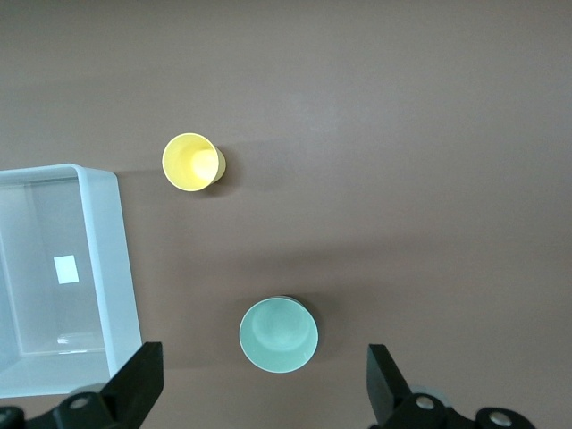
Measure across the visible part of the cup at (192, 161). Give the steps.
Actual span ≈ 8.7 cm
Opposite edges: (171, 183), (211, 143)
Span in pixels = √((211 − 171)² + (183 − 143)²) = 57 px
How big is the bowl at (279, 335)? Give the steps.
Actual span ≈ 12.3 cm
Opposite edges: (250, 307), (306, 363)
Span in pixels = √((306 − 250)² + (363 − 307)²) = 79 px
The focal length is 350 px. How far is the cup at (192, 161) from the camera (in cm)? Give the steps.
Depth = focal length × actual span ÷ span in pixels = 350 × 8.7 ÷ 57 = 53.4 cm
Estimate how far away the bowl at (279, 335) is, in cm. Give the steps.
Depth = focal length × actual span ÷ span in pixels = 350 × 12.3 ÷ 79 = 54.5 cm
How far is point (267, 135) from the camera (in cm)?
52.9
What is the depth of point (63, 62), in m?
0.529
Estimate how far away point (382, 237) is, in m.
0.541
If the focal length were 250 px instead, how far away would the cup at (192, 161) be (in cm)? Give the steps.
Depth = focal length × actual span ÷ span in pixels = 250 × 8.7 ÷ 57 = 38.2 cm
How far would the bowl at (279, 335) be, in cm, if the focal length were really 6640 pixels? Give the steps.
Depth = focal length × actual span ÷ span in pixels = 6640 × 12.3 ÷ 79 = 1033.8 cm
